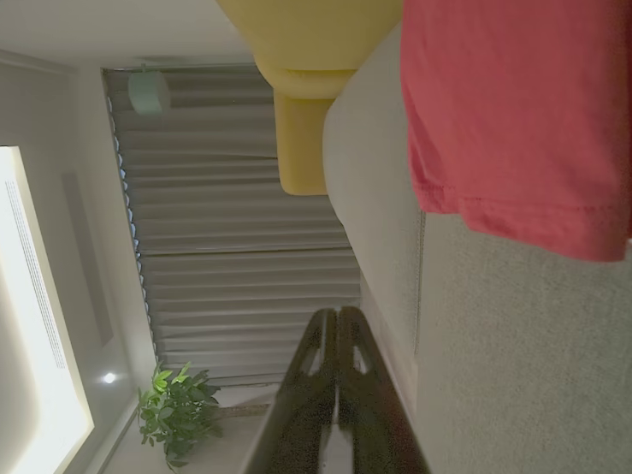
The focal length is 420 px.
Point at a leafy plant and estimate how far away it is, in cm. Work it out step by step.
Pixel: (179, 404)
Edges: (177, 373), (182, 465)
Size in the image = √((182 − 177)² + (465 − 373)²) = 92 px
Physical size ≈ 74.7 cm
Depth = focal length × physical size / size in the image = 420 × 74.7 / 92 = 341.0 cm
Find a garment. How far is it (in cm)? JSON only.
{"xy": [543, 50], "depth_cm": 12.7}
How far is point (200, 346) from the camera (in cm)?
418.8
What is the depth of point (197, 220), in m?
3.721
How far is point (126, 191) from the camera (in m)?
3.577
